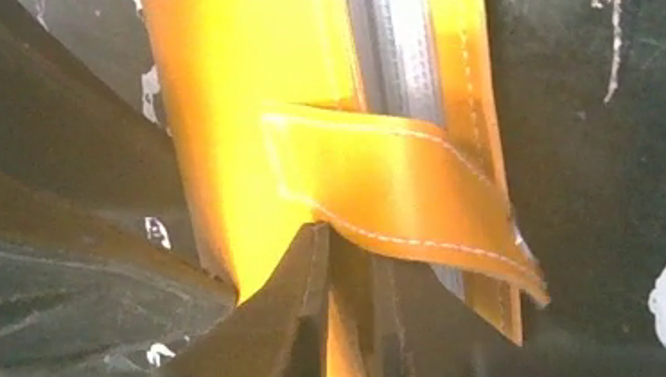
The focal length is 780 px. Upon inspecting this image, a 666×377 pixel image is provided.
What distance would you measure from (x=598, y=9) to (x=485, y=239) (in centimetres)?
4.5

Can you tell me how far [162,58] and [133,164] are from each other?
1.13 inches

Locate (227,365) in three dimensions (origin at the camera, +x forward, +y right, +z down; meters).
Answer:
(0.081, -0.011, 0.018)

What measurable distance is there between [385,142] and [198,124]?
6.2 cm

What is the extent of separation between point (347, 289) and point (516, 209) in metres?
0.039

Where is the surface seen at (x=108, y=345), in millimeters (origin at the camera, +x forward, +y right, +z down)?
(168, -47, 33)

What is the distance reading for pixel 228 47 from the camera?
149 mm

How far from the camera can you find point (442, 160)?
12.0 cm

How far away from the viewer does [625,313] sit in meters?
0.150

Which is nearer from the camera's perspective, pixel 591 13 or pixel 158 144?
pixel 591 13

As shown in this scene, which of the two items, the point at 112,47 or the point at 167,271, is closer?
the point at 167,271

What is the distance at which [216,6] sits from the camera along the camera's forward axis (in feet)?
0.482

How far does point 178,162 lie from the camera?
186 millimetres

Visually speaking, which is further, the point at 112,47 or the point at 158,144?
the point at 112,47

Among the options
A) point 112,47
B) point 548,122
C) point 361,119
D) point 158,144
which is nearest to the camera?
point 361,119

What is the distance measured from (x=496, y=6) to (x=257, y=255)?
7.0 cm

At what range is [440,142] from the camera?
0.395 ft

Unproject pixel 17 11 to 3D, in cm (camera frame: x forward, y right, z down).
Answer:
(15.9, -6.4, -3.6)

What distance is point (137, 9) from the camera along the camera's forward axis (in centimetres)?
19.5

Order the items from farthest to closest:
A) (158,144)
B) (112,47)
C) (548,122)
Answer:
(112,47) > (158,144) > (548,122)

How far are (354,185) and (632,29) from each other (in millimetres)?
54

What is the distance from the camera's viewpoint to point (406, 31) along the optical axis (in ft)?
0.461

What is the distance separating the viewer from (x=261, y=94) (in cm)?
14.5
